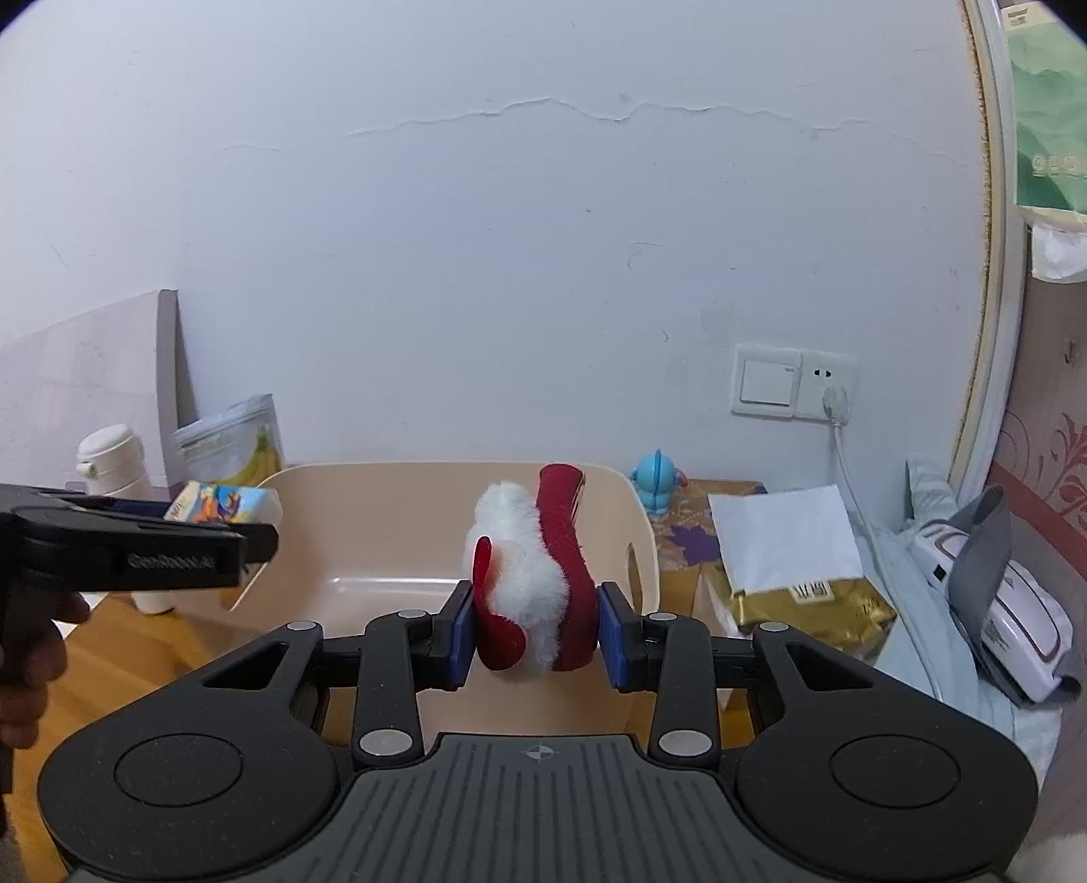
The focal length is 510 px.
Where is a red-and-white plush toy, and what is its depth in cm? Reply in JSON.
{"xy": [534, 596], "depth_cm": 11.9}
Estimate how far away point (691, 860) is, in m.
0.038
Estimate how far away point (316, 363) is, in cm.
62.0
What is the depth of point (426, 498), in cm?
41.2
